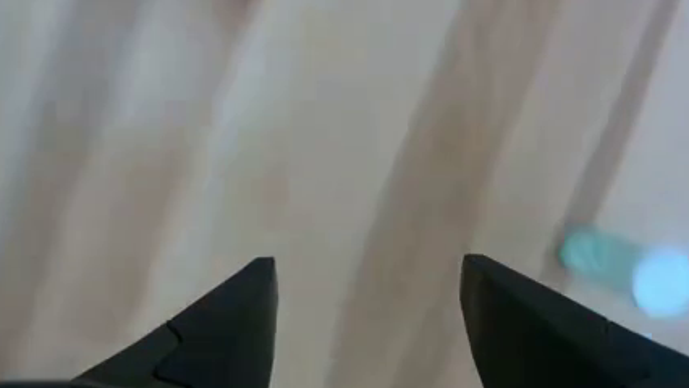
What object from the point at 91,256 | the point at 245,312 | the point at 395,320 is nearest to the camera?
the point at 245,312

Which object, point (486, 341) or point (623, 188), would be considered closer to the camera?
point (486, 341)

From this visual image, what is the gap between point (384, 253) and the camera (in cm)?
25.7

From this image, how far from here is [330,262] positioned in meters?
0.254

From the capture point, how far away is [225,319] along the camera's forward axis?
0.247 ft

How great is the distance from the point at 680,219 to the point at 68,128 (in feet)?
0.996

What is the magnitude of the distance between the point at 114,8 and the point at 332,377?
202mm

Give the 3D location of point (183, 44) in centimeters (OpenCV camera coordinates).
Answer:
(-7.4, -6.9, 23.6)

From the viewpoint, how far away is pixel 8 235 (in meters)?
0.233

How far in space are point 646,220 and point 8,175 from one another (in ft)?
1.017

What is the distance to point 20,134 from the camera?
9.06 inches

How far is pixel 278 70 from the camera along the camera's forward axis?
24.3 cm

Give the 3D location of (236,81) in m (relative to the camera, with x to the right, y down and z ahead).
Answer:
(-0.050, -0.052, 0.241)

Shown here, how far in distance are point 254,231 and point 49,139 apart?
0.103 m

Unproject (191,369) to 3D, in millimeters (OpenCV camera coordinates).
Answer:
(-18, 21, 61)

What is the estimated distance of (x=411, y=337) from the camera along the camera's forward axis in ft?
0.860

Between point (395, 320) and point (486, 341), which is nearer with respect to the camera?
point (486, 341)

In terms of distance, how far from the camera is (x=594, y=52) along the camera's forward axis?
26.1 centimetres

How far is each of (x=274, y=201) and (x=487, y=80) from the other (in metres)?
0.118

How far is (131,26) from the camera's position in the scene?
23.2 centimetres

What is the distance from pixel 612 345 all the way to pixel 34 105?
0.805 feet

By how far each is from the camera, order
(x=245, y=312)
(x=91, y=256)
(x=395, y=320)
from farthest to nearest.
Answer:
(x=395, y=320), (x=91, y=256), (x=245, y=312)
